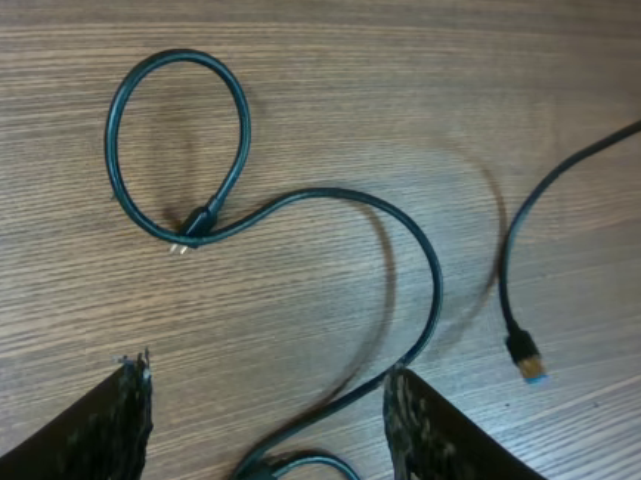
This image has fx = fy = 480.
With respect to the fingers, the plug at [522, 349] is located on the right.
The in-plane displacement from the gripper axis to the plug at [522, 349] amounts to 165 mm to the right and 146 mm down.
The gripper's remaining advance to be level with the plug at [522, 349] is 178 mm.
